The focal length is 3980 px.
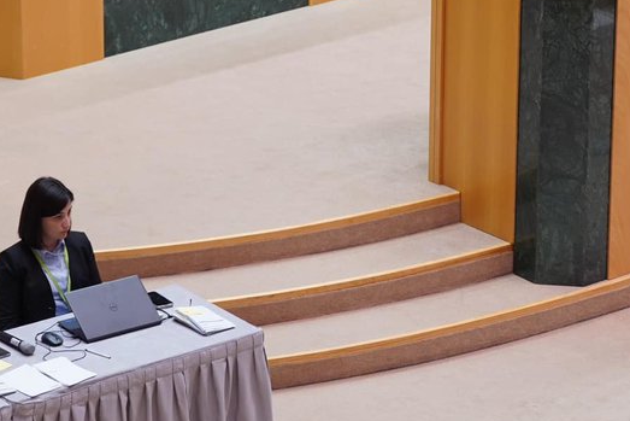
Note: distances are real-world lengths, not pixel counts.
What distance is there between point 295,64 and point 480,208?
2779 millimetres

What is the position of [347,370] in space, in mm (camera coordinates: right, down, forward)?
(109, 537, 13371)

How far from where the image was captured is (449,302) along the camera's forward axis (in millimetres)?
13991

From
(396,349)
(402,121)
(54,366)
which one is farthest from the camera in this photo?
(402,121)

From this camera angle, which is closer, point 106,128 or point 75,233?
point 75,233

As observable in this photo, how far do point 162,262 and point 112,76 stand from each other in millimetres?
3253

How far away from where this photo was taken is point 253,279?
13.8 metres

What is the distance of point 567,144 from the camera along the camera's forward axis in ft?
45.0

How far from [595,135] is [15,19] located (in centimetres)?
375

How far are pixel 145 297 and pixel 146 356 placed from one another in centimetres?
51

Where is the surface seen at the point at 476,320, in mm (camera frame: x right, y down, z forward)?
(554, 376, 13696)

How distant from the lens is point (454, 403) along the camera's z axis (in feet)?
42.9

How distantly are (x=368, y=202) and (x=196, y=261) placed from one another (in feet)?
3.03

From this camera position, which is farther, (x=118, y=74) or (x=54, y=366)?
(x=118, y=74)

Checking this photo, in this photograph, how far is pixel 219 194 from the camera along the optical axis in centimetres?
1461

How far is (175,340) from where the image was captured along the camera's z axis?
11.3 m

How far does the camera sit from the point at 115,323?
1133 cm

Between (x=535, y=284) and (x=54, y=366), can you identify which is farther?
(x=535, y=284)

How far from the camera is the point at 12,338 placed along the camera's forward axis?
1123 centimetres

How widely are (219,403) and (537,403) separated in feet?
6.53

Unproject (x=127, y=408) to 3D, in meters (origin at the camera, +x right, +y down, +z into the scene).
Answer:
(-0.52, 0.55, 11.03)

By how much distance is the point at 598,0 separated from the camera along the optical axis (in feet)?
43.6

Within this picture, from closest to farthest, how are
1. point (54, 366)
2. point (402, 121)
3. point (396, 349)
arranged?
1. point (54, 366)
2. point (396, 349)
3. point (402, 121)
